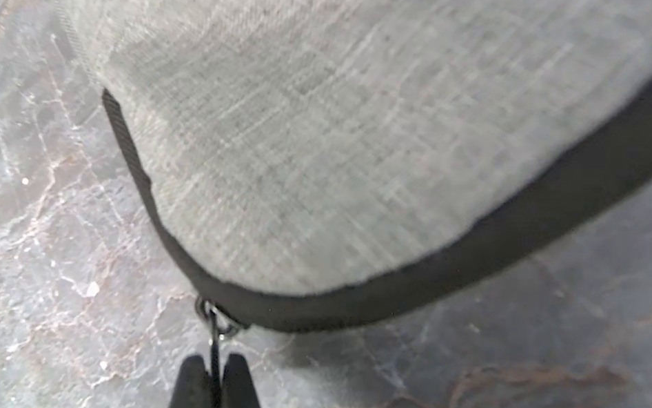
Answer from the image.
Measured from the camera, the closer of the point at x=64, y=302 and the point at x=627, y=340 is the point at x=627, y=340.
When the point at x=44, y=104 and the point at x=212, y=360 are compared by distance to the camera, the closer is the point at x=212, y=360.
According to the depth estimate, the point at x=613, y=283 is 9.8 centimeters from the camera.
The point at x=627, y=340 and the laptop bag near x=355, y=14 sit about 7.1 centimeters from each other.
